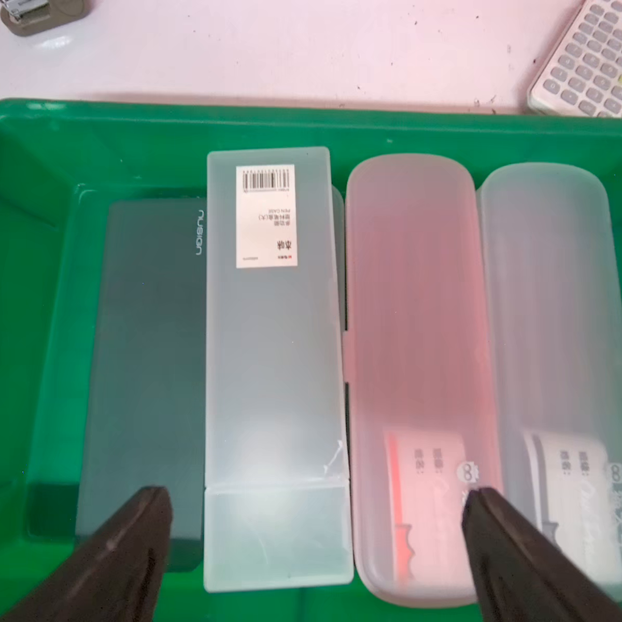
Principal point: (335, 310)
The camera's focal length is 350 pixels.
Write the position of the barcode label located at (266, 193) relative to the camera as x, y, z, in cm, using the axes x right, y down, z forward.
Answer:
(-3.6, -6.4, 20.2)
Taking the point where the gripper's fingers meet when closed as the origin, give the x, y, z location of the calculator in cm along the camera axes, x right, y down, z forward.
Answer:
(21.2, -22.2, 16.5)
